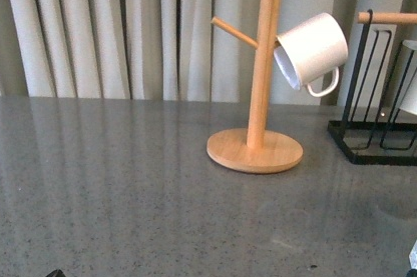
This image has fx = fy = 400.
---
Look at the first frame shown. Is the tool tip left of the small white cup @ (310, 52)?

yes

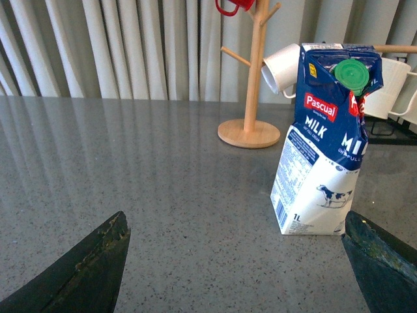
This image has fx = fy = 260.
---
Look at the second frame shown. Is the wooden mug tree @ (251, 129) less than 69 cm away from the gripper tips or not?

yes

